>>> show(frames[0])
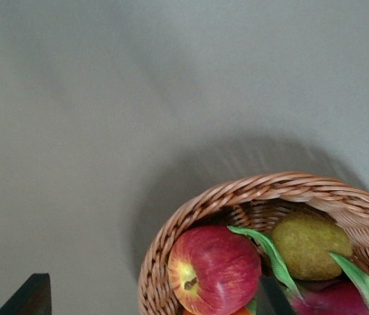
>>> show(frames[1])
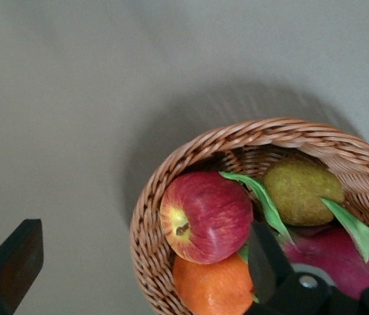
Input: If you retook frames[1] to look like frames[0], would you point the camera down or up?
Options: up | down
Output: up
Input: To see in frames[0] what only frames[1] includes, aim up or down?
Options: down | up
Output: down
